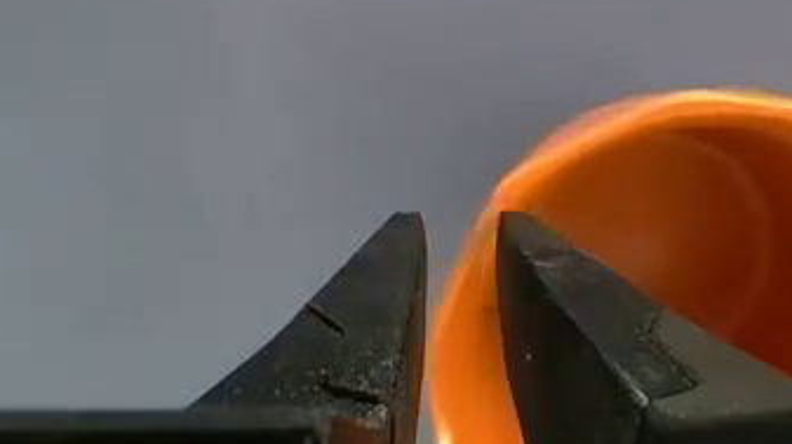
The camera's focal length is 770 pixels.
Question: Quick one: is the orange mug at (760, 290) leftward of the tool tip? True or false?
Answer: false

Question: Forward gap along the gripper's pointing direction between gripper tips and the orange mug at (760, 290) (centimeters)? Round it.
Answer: It's 5 cm.

